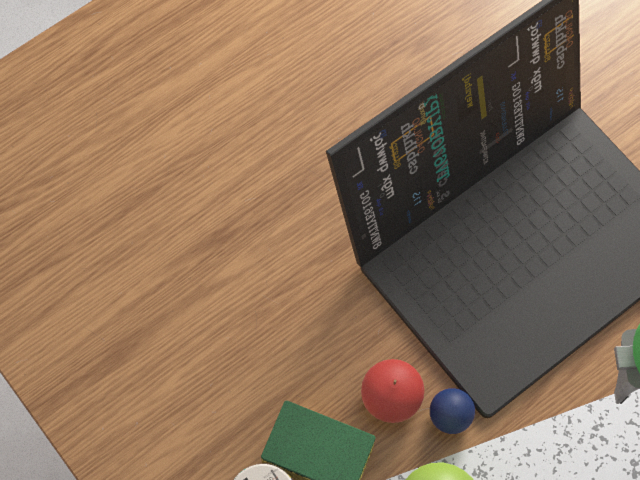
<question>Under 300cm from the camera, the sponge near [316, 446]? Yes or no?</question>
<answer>Yes</answer>
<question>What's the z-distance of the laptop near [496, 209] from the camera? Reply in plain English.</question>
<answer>The camera depth at the laptop near [496, 209] is 133cm.</answer>
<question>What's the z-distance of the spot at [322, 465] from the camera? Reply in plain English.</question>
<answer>Relative to the camera, the spot at [322, 465] sits at a depth of 121cm.</answer>
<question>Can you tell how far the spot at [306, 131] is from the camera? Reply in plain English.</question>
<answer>Measured from the camera, the spot at [306, 131] is 138cm away.</answer>
